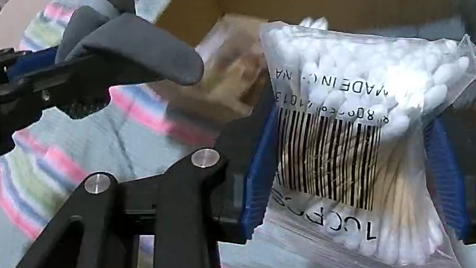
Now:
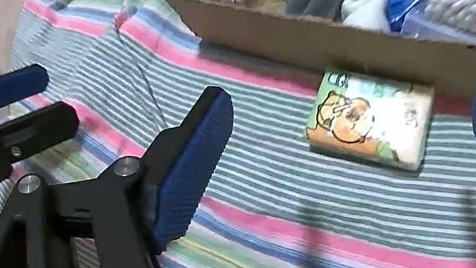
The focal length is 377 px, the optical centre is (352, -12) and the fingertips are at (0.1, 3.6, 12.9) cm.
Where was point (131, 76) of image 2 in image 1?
[107, 132]
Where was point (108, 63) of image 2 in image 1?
[87, 119]
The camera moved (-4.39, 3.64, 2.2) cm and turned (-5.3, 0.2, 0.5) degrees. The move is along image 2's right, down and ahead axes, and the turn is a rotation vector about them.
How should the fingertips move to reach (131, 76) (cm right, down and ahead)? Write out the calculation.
Match in image 1: (107, 132)
Lens distortion: too large to triangulate
Estimated depth ≈ 24.6 cm
Right of the camera ≈ -16.8 cm
Down from the camera ≈ 6.7 cm
Offset = (right, down, depth) − fingertips = (-16.8, 6.7, 24.6) − (0.1, 3.6, 12.9) = (-16.9, 3.1, 11.7) cm
Between the fingers? no
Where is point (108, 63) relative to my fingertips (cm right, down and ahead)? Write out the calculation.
Match in image 1: (87, 119)
Lens distortion: too large to triangulate
Estimated depth ≈ 24.8 cm
Right of the camera ≈ -19.2 cm
Down from the camera ≈ 5.9 cm
Offset = (right, down, depth) − fingertips = (-19.2, 5.9, 24.8) − (0.1, 3.6, 12.9) = (-19.3, 2.3, 11.9) cm
Between the fingers? no
